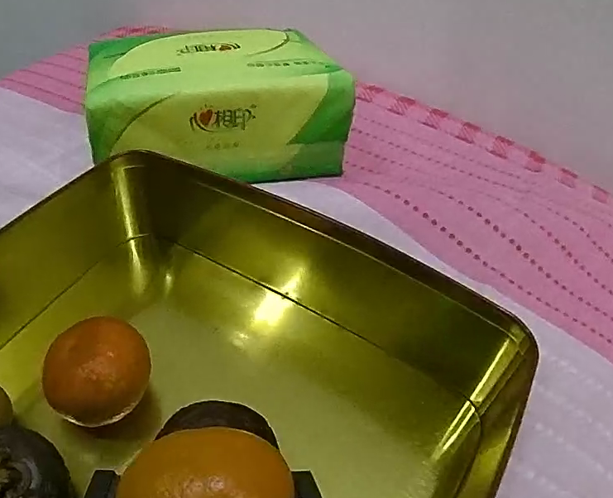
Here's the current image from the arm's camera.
Prompt: Which is closer to where the photo was taken from, the spot at x=535, y=351 or the spot at x=589, y=88?
Response: I'd say the spot at x=535, y=351.

Prompt: The spot at x=385, y=183 is further than the spot at x=586, y=455 by how much?
Response: Roughly 96 millimeters.

Prompt: If you measured from the camera, would the spot at x=7, y=229 or the spot at x=158, y=304 be closer?
Response: The spot at x=7, y=229 sits closer.

Prompt: What's the depth to the spot at x=9, y=330?
Response: It's about 174 millimeters away.

